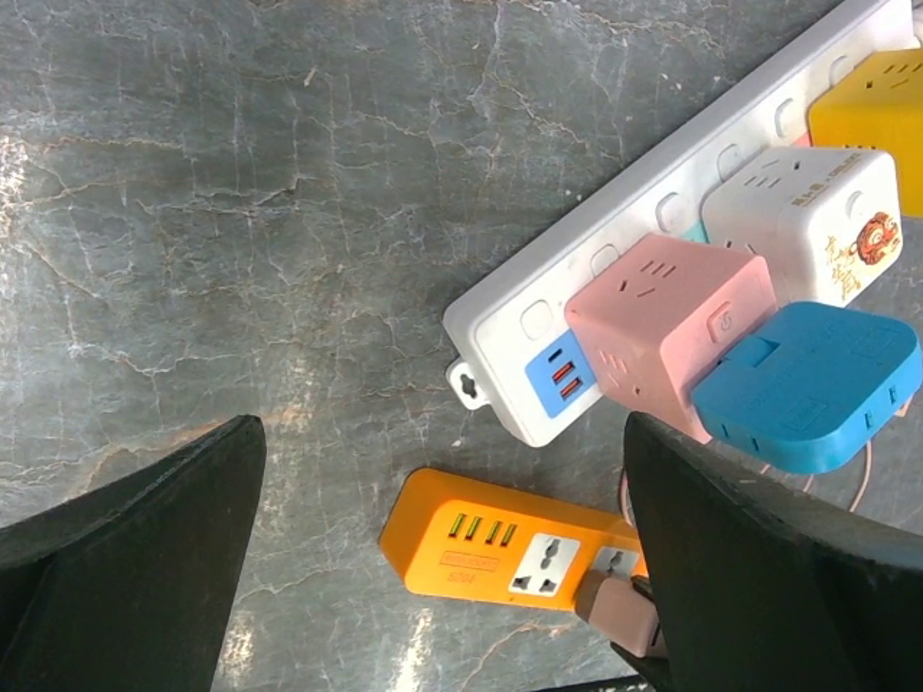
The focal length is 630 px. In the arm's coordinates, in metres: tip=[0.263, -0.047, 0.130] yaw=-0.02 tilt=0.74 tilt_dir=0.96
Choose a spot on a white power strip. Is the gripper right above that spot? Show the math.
White power strip: pixel (505, 325)
Going straight down, the gripper lands at: (307, 318)
Gap right in the image ≈ 0.075 m
Gap up in the image ≈ -0.005 m
Image right, in the arm's axes = (cos(yaw), sin(yaw)) = (cos(-0.02), sin(-0.02)) = (1.000, -0.020)
Image up, in the arm's axes = (-sin(yaw), cos(yaw)) = (0.020, 1.000)
Move = gap right × image right + gap up × image up = 0.075 × (1.000, -0.020) + (-0.005) × (0.020, 1.000) = (0.075, -0.007) m
Target = tip + move = (0.263, -0.047) + (0.075, -0.007) = (0.338, -0.054) m
Distance to move = √(0.075² + (-0.007)²) = 0.075 m
Lined up (within 0.02 m)? 0.075 ≥ 0.02, so no
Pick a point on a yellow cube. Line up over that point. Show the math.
Yellow cube: pixel (922, 104)
Going straight down, the gripper lands at: (307, 318)
Gap right in the image ≈ 0.252 m
Gap up in the image ≈ 0.084 m
Image right, in the arm's axes = (cos(yaw), sin(yaw)) = (cos(-0.02), sin(-0.02)) = (1.000, -0.020)
Image up, in the arm's axes = (-sin(yaw), cos(yaw)) = (0.020, 1.000)
Move = gap right × image right + gap up × image up = 0.252 × (1.000, -0.020) + 0.084 × (0.020, 1.000) = (0.254, 0.079) m
Target = tip + move = (0.263, -0.047) + (0.254, 0.079) = (0.517, 0.032) m
Distance to move = √(0.254² + 0.079²) = 0.266 m
Lined up already (within 0.02 m)? 0.266 ≥ 0.02, so no
